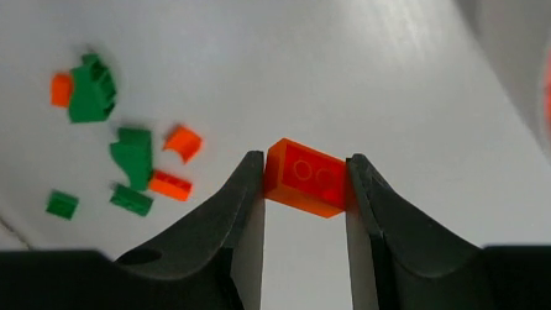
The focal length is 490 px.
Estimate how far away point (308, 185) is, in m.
0.134
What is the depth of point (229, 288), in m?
0.070
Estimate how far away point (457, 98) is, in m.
0.267
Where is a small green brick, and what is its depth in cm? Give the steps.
Position in the image: (126, 199)
Endpoints: (113, 192), (149, 208)
Apparent size = sqrt((149 - 113)**2 + (208 - 192)**2) = 39 px
Physical size ~ 2.3 cm
Depth = focal length * physical size / apparent size = 490 * 2.3 / 39 = 28.9 cm
